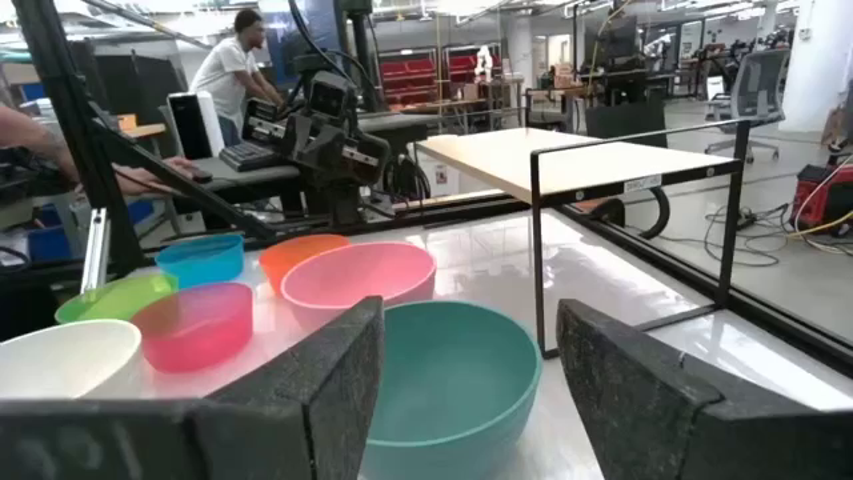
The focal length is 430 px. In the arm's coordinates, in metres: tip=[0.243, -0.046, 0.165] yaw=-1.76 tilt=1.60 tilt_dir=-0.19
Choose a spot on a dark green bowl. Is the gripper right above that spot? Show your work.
Dark green bowl: at (453, 380)
Going straight down, the gripper lands: below the picture
Gap right in the picture: about -0.009 m
Gap up in the picture: about 0.192 m
Picture right, in the arm's axes = (cos(yaw), sin(yaw)) = (cos(-1.76), sin(-1.76)) = (-0.188, -0.982)
Picture up, in the arm's axes = (-sin(yaw), cos(yaw)) = (0.982, -0.188)
Move = gap right * picture right + gap up * picture up = -0.009 * (-0.188, -0.982) + 0.192 * (0.982, -0.188) = (0.190, -0.027) m
New position = tip + move = (0.243, -0.046) + (0.190, -0.027) = (0.433, -0.073) m
Distance to move = sqrt(0.190^2 + (-0.027)^2) = 0.192 m
Lined up (within 0.02 m)? 0.192 >= 0.02, so no
